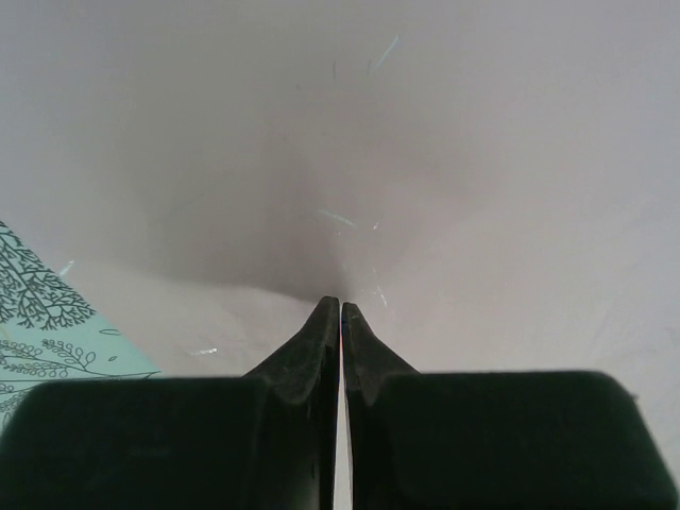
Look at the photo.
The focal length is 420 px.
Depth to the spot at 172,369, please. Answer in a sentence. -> The spot at 172,369 has a depth from the camera of 154 mm.
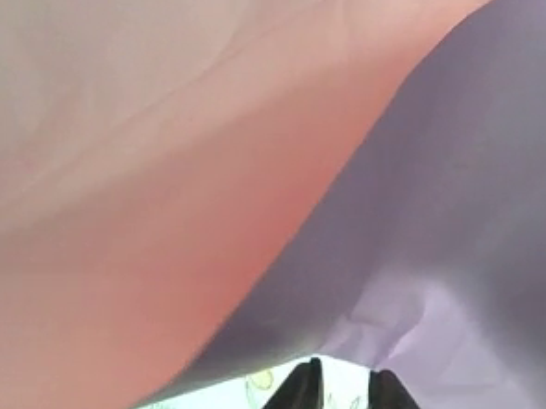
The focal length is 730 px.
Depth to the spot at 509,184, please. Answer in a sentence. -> The spot at 509,184 has a depth from the camera of 154 mm.
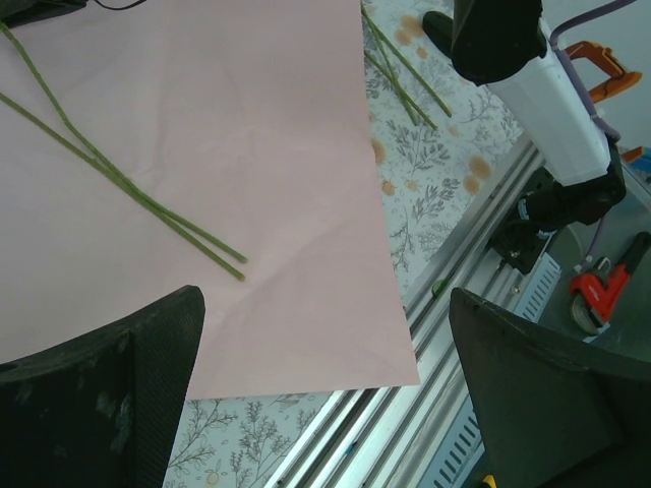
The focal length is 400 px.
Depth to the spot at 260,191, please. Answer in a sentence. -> The spot at 260,191 has a depth from the camera of 437 mm.
